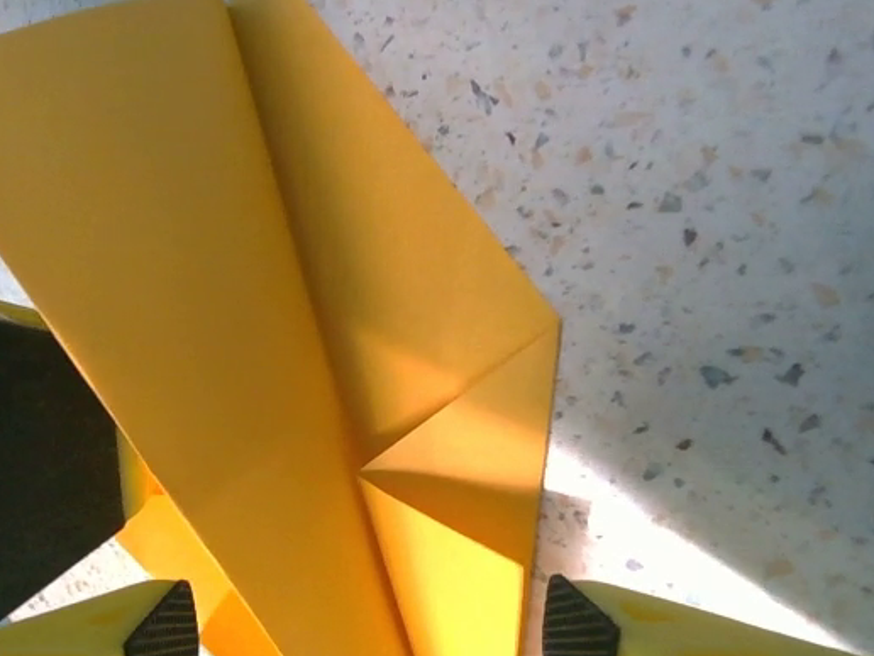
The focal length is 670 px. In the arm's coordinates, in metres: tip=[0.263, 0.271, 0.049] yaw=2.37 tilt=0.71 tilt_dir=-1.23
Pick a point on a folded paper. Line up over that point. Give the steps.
Folded paper: at (258, 292)
Where the gripper would land: (496, 524)
Error right in the picture ≈ -0.042 m
Error up in the picture ≈ 0.043 m
Picture right, in the arm's axes = (cos(yaw), sin(yaw)) = (cos(2.37), sin(2.37)) = (-0.717, 0.697)
Picture up, in the arm's axes = (-sin(yaw), cos(yaw)) = (-0.697, -0.717)
Move = error right × picture right + error up × picture up = -0.042 × (-0.717, 0.697) + 0.043 × (-0.697, -0.717) = (0.000, -0.060) m
New position = tip + move = (0.263, 0.271) + (0.000, -0.060) = (0.263, 0.211) m
Length of the move = √(0.000² + (-0.060)²) = 0.060 m
Lined up before the move (within 0.02 m)? 0.060 ≥ 0.02, so no
